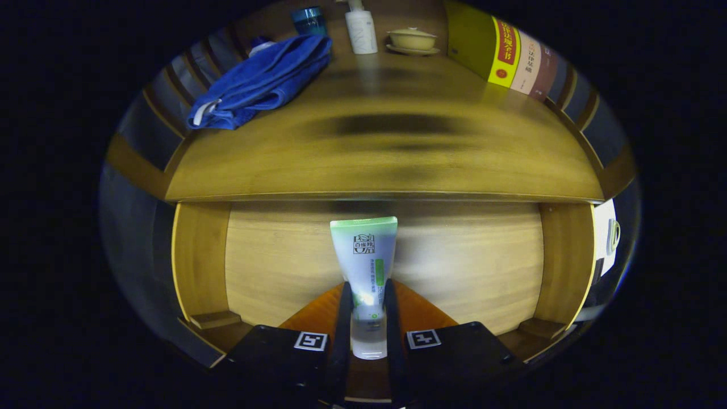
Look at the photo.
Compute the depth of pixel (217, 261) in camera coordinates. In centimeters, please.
About 19.5 centimeters
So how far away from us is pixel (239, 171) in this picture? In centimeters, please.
About 11.0 centimeters
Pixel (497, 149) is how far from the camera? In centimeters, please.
About 9.3 centimeters
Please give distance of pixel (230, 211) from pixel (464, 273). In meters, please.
About 0.329 meters
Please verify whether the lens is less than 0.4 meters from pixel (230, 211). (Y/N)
Y
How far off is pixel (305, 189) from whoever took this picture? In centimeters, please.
About 9.7 centimeters
